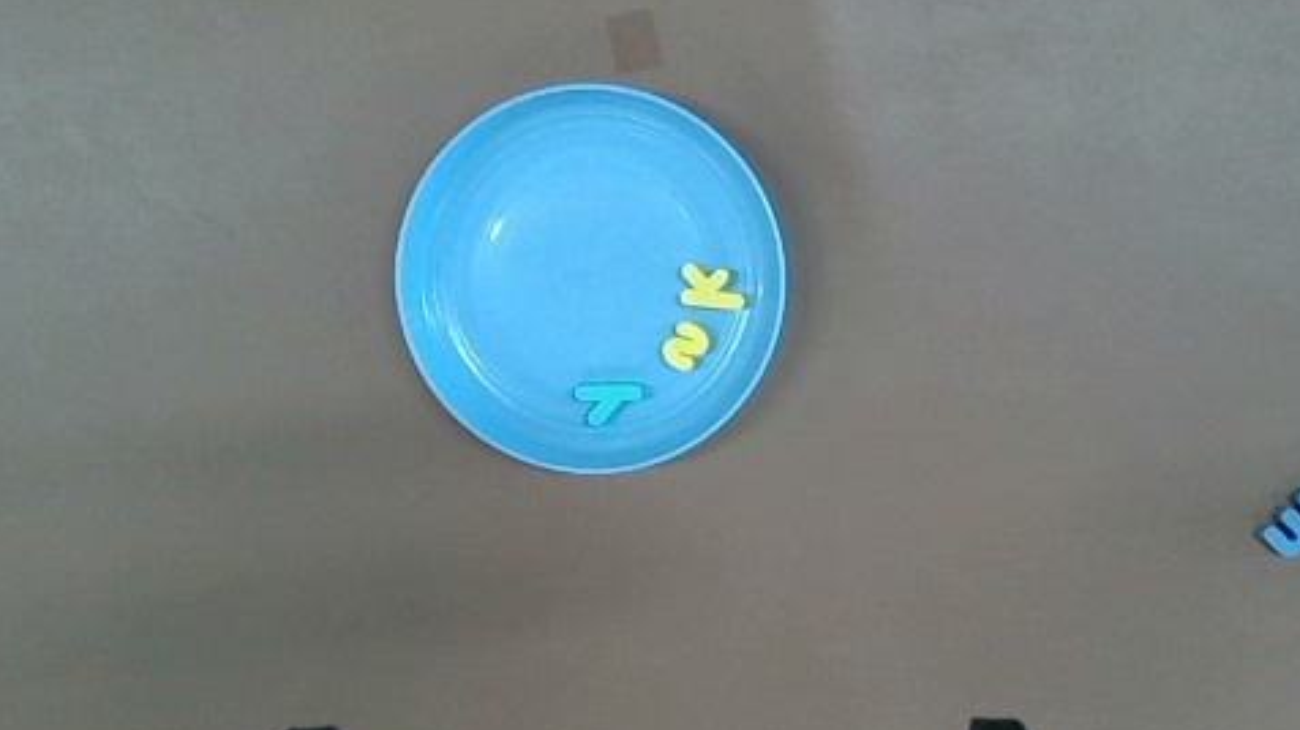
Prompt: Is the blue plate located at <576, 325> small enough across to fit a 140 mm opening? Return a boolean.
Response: False

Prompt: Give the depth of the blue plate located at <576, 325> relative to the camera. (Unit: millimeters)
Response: Approximately 557 mm.

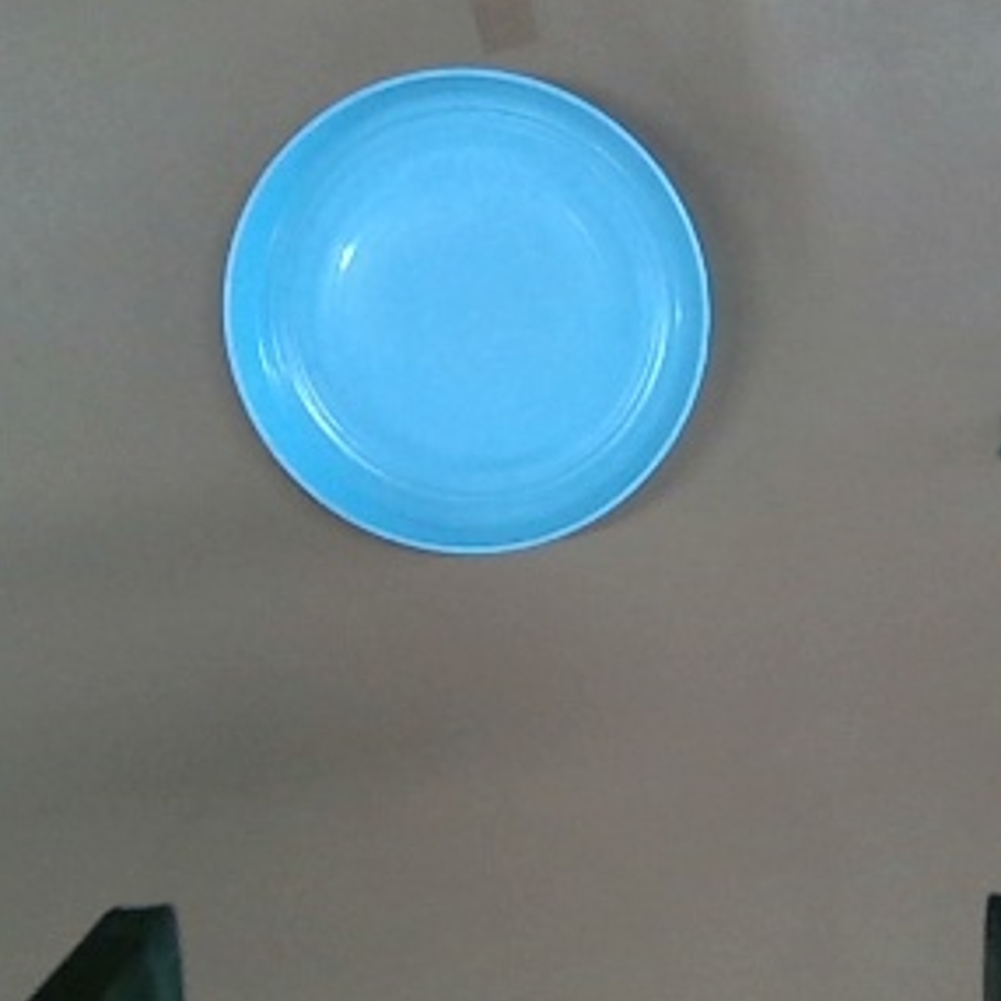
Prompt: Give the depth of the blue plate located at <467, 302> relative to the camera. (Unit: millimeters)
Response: Approximately 571 mm.

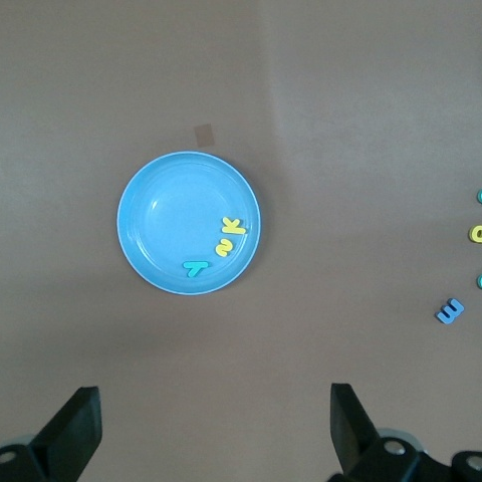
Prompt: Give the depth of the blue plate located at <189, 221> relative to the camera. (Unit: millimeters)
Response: Approximately 555 mm.

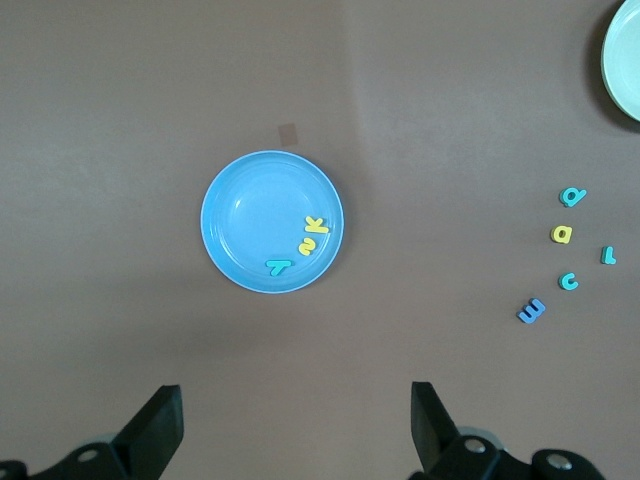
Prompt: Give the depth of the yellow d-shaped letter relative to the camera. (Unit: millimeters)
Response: Approximately 561 mm.

